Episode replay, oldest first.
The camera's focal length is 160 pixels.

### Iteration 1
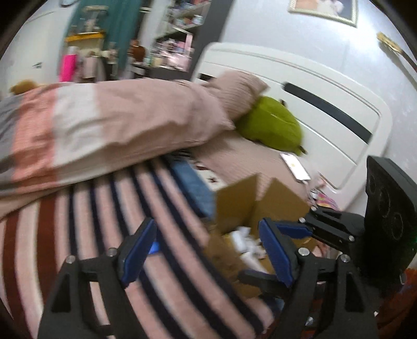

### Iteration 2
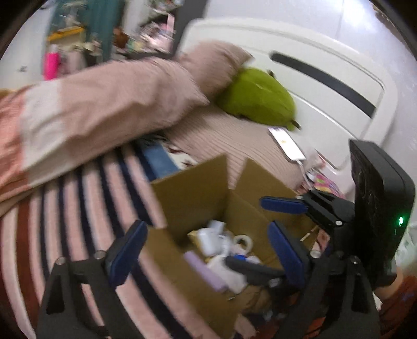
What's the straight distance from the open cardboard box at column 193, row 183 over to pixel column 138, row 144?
372 mm.

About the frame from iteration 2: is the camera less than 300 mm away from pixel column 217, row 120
No.

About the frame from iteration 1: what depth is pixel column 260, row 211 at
355 mm.

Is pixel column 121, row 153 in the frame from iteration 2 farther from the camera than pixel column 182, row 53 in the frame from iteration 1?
No.

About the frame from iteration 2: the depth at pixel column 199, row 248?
265 mm.

